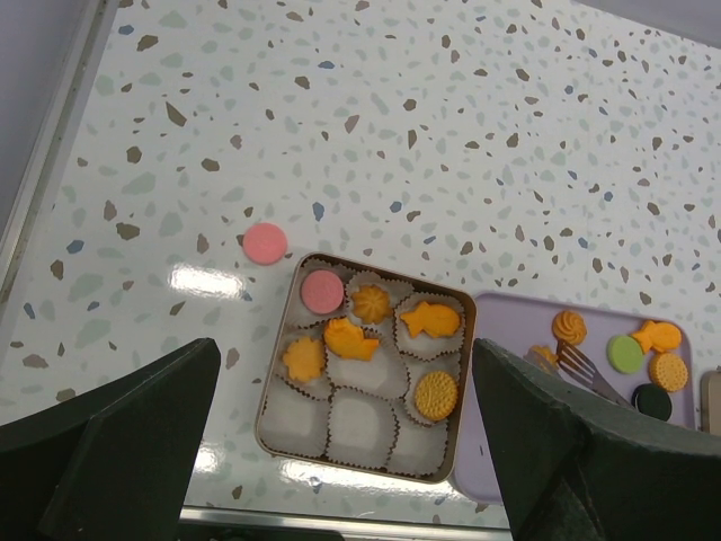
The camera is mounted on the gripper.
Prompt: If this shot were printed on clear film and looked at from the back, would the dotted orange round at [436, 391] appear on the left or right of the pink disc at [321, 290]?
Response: Left.

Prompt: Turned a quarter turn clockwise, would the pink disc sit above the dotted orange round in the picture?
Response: Yes.

